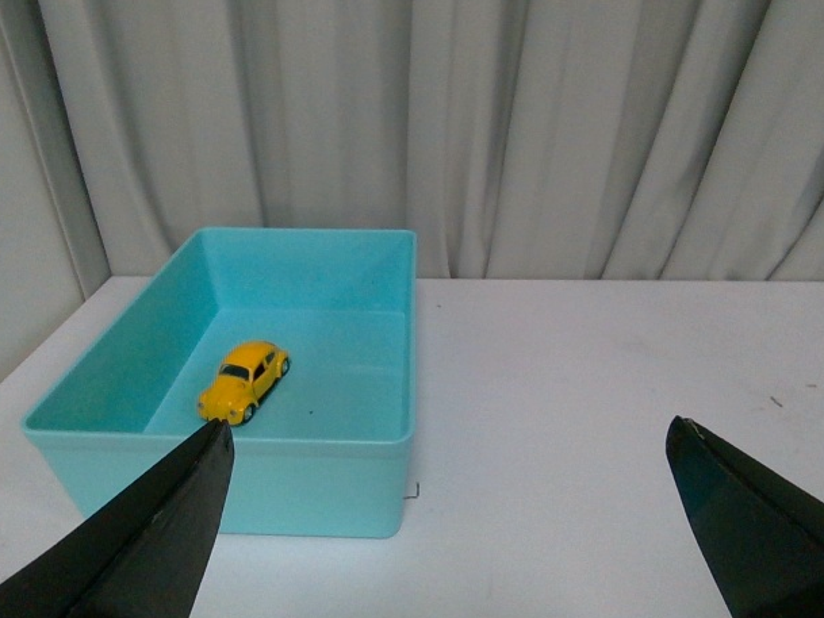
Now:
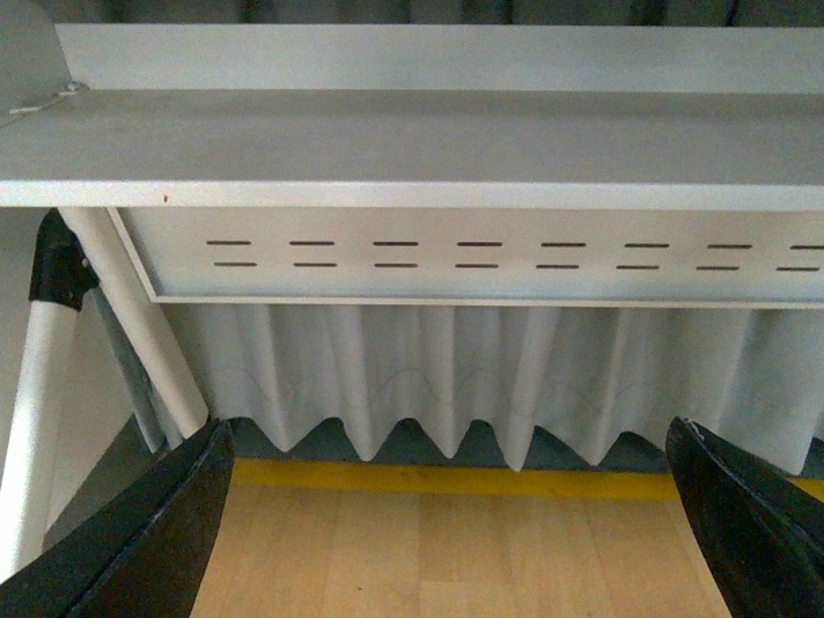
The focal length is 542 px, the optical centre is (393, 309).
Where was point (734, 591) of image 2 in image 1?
on the gripper
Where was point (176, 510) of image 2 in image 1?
on the gripper
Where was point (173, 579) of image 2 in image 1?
on the gripper
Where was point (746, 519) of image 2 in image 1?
on the gripper
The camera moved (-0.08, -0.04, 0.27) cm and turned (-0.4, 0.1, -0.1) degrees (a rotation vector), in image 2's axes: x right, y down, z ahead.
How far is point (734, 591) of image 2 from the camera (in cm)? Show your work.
Same point in image 1: it moves with the camera, so can't triangulate
Depth ≈ 8.2 cm
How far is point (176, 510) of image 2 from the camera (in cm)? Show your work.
Same point in image 1: it moves with the camera, so can't triangulate
Depth ≈ 7.8 cm
